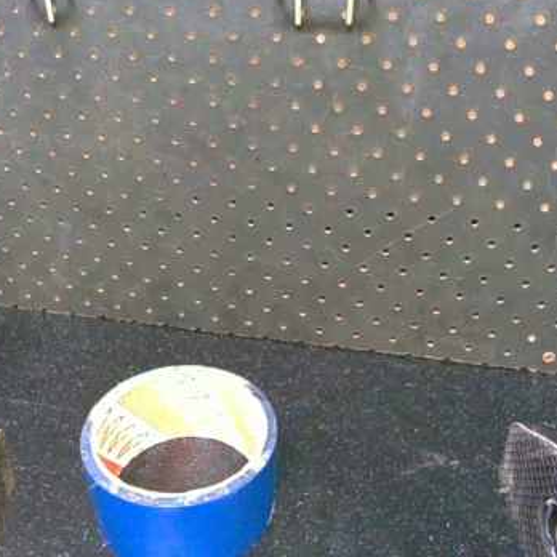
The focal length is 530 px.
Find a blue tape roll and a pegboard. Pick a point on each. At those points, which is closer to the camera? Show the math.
Blue tape roll: pixel (205, 522), depth: about 22.4 cm
Pegboard: pixel (455, 180), depth: about 31.7 cm
Depths: 22.4 < 31.7
Closer to the camera: blue tape roll
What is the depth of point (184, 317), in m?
0.401
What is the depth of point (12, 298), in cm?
42.8
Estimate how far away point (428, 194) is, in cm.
32.4
